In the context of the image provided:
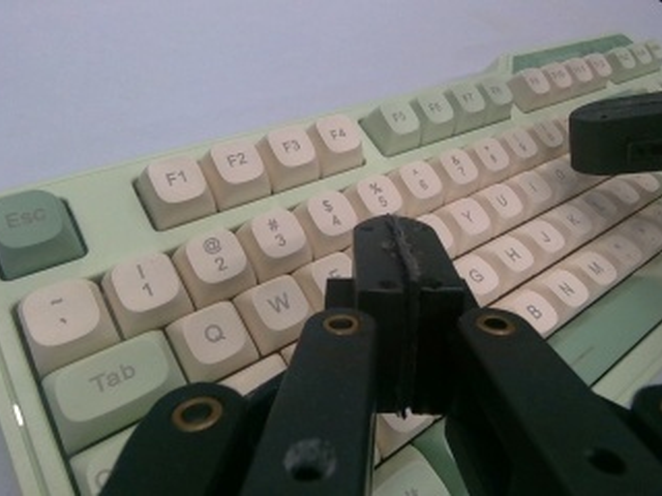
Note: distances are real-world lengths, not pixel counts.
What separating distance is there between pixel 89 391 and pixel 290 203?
0.076m

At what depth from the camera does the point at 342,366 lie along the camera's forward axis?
6.5cm

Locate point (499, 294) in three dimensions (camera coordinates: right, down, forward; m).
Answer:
(0.055, 0.015, 0.145)

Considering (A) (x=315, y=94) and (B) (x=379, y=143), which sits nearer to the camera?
(B) (x=379, y=143)

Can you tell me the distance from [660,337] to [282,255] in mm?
137

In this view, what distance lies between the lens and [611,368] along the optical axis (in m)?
0.142

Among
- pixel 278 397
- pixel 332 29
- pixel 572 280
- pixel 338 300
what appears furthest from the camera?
pixel 332 29

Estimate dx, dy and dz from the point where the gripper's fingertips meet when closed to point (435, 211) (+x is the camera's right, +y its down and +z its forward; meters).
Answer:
(0.023, -0.015, 0.044)

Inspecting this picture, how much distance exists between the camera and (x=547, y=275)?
153mm

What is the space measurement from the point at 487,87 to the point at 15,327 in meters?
0.187

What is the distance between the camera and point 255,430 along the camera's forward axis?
0.064 metres

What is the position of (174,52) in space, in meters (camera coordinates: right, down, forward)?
(-0.076, -0.096, 0.221)

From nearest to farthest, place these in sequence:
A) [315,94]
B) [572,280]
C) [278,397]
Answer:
[278,397] < [572,280] < [315,94]

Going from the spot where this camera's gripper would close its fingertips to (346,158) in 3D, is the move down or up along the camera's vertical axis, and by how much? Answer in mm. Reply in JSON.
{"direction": "up", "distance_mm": 33}

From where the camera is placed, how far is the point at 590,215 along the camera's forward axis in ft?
0.566

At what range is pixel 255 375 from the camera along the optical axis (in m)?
0.111

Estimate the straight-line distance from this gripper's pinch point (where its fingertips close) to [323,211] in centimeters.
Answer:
3.3

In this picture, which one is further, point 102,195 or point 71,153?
point 71,153

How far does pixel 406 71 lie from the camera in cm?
25.8

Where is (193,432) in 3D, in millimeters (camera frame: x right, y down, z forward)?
(-17, 23, 56)

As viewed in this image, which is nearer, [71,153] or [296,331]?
[296,331]

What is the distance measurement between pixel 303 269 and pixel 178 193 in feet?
0.134

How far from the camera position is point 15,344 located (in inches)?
4.13

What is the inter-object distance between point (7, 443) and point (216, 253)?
0.060 meters

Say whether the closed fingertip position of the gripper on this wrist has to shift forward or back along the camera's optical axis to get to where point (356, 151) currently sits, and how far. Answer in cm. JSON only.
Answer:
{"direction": "forward", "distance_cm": 4.5}

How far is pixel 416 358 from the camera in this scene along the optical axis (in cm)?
8.0

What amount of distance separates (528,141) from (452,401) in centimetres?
14.1
